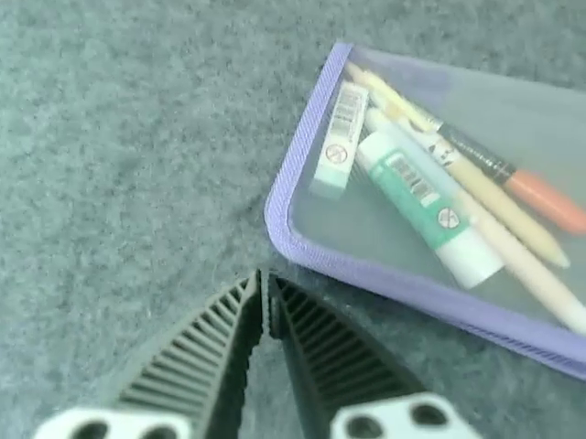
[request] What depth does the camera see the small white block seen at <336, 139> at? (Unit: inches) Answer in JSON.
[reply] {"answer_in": 8.3}
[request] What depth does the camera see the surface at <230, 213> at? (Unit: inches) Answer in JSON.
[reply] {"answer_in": 7.7}
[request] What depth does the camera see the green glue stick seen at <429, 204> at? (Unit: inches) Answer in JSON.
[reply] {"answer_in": 7.7}
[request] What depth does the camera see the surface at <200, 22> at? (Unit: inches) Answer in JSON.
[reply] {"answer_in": 9.6}
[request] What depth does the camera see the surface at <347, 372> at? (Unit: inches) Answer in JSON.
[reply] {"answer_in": 3.5}
